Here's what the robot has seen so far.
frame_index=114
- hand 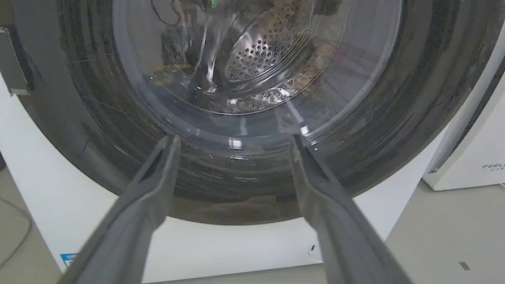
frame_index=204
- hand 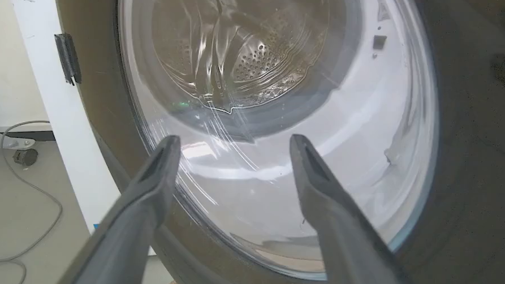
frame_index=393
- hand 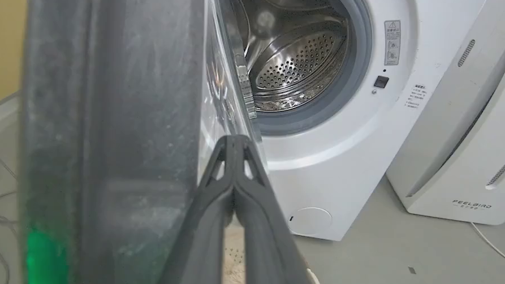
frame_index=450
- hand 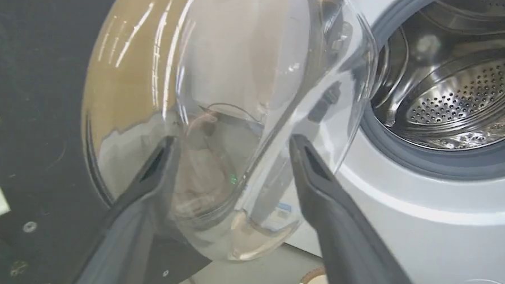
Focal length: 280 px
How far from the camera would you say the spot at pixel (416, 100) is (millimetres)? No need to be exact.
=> 797
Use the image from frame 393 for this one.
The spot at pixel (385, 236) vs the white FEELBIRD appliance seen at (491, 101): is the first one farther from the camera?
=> Yes
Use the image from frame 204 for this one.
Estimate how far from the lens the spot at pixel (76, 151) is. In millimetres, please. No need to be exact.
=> 428
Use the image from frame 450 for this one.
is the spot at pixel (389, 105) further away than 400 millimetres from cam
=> Yes
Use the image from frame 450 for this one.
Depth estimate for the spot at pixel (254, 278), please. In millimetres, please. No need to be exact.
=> 652
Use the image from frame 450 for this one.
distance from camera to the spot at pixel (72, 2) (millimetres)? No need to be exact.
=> 129
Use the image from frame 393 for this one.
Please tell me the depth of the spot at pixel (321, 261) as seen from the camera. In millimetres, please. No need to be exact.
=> 759
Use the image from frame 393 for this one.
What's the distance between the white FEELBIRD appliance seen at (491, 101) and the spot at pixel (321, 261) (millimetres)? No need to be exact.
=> 615
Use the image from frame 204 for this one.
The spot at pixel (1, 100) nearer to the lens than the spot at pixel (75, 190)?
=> No
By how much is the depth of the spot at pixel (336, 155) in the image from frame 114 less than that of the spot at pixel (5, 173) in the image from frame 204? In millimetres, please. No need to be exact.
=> 467
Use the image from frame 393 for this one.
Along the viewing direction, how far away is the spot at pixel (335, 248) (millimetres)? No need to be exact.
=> 805
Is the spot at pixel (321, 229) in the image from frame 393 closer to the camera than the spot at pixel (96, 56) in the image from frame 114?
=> No
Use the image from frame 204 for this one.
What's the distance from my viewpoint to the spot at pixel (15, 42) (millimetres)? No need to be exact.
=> 777
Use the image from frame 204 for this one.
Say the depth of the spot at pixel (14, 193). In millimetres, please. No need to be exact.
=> 768
